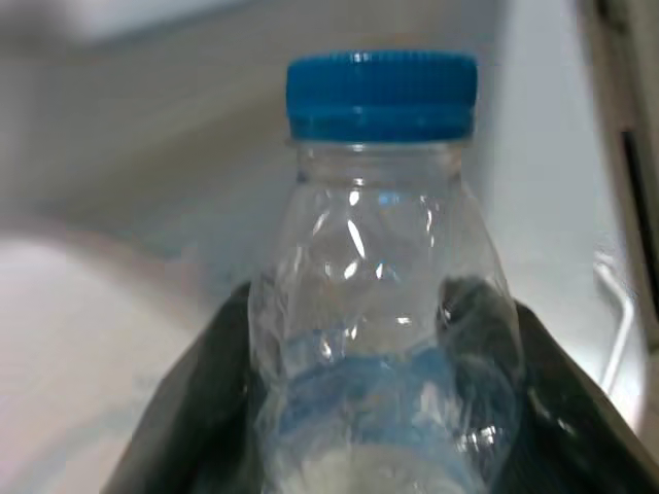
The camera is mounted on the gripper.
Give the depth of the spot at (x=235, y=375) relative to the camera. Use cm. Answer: 6.5 centimeters or so.
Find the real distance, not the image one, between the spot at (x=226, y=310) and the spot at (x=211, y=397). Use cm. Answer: Estimated: 1.8 centimeters.
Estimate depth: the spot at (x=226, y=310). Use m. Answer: Around 0.075 meters.
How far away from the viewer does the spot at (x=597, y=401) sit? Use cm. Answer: Looks like 6.3 centimeters.
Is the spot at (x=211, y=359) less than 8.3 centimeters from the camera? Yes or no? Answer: yes
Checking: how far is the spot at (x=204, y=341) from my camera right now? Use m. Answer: I'd estimate 0.073 meters.
